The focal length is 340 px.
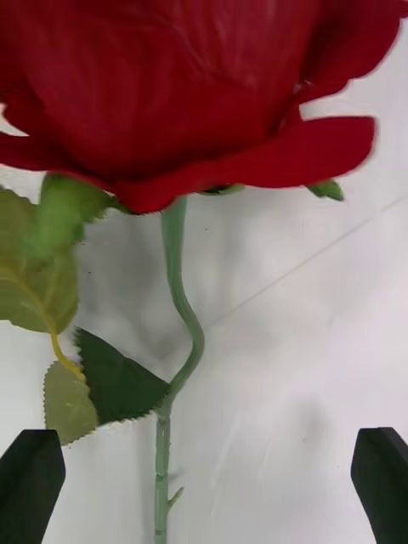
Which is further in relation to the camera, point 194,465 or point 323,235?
point 194,465

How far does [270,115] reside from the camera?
0.055 meters

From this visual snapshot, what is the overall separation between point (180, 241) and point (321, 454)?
0.358 feet

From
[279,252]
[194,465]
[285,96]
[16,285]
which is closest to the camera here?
[285,96]

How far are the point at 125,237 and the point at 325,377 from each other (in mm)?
95

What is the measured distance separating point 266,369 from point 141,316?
54mm

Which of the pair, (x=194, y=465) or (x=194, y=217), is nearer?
(x=194, y=217)

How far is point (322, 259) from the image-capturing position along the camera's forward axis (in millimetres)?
120

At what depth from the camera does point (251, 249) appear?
12.1cm

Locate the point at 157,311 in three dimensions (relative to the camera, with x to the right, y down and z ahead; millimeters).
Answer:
(-16, 15, 128)

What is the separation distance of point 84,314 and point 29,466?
0.193 ft

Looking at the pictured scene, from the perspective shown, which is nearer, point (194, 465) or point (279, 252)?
point (279, 252)

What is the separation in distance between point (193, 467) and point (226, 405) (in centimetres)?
3.6

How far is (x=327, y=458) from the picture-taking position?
0.467 feet

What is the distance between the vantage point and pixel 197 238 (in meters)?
0.121

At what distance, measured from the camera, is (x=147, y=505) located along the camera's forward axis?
154 millimetres

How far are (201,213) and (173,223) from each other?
0.034ft

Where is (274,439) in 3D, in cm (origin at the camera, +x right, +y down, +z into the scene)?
(3.2, 7.1, 14.1)

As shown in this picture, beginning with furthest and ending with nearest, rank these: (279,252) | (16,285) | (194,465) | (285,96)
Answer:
(194,465) > (279,252) > (16,285) > (285,96)

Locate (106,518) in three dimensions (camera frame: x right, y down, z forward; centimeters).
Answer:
(-4.4, 11.7, 15.8)

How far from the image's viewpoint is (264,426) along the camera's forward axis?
0.140 metres

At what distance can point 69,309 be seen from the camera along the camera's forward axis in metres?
0.105

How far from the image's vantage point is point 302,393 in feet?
0.443
